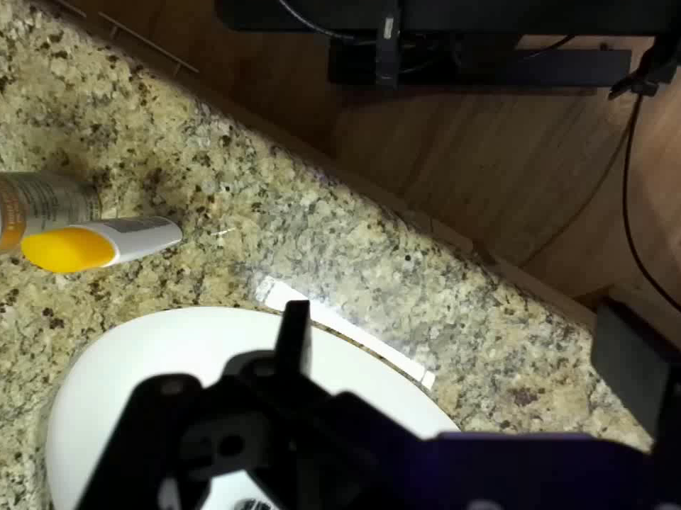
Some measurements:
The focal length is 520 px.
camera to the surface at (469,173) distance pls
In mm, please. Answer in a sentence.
The camera is separated from the surface at (469,173) by 1120mm.
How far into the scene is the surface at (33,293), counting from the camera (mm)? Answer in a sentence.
From the lens, the surface at (33,293) is about 418mm away.
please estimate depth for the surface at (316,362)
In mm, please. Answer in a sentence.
The surface at (316,362) is at a depth of 389mm.
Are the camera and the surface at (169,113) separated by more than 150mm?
Yes.
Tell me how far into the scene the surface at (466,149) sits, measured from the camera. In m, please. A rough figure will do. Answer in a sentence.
The surface at (466,149) sits 1.11m from the camera.
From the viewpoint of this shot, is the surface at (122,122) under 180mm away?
No.
